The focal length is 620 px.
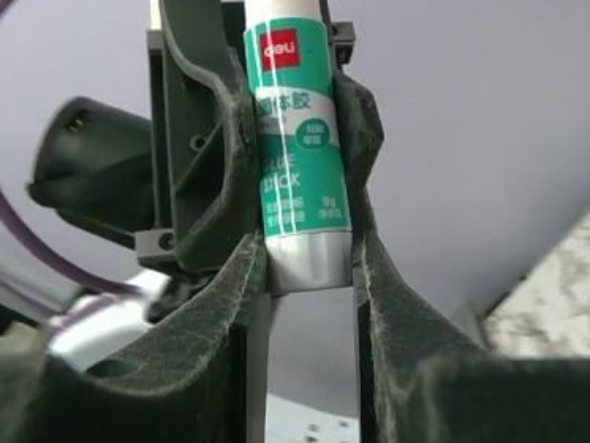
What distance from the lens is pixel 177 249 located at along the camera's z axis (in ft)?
0.633

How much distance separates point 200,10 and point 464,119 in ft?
1.776

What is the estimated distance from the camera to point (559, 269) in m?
0.696

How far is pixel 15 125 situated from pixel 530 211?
0.618 metres

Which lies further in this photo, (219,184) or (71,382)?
(219,184)

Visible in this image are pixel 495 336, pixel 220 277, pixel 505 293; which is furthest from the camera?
pixel 505 293

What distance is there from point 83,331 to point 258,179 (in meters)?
0.371

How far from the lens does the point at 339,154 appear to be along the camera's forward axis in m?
0.134

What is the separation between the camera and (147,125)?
30.0 cm

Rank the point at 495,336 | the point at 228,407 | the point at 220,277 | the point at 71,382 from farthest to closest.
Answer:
the point at 495,336
the point at 220,277
the point at 228,407
the point at 71,382

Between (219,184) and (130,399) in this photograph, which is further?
(219,184)

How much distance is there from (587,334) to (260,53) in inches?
22.88

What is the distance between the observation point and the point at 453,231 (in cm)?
77.4

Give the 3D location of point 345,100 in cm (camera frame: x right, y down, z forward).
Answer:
(1.1, -2.6, 13.3)

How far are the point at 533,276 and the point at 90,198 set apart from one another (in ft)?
1.930

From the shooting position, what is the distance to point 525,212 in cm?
75.4

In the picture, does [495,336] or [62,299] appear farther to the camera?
[62,299]

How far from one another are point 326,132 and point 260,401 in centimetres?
5.6

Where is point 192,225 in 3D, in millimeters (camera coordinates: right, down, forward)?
(-32, 1, 197)

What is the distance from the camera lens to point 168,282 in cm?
38.1

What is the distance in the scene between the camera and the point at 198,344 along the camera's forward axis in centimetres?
8.5

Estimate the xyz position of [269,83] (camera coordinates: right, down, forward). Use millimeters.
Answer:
(-5, -30, 134)

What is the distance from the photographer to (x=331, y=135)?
133mm
